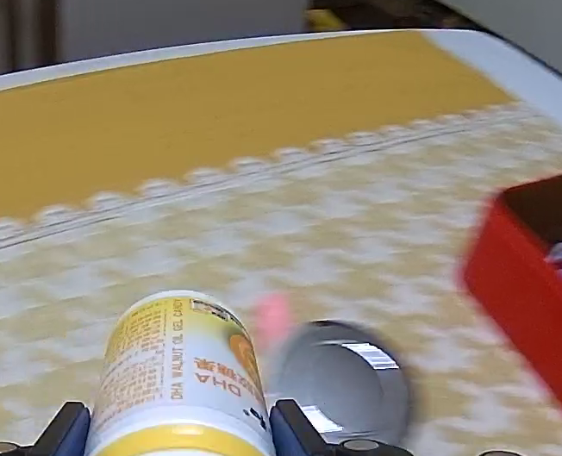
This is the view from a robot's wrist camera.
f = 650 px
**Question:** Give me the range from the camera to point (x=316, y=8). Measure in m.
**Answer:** 2.80

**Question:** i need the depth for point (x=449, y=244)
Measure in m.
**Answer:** 0.43

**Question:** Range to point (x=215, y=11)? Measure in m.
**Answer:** 1.38

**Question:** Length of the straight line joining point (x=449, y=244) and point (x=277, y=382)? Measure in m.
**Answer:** 0.20

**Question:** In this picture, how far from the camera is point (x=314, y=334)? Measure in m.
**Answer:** 0.30

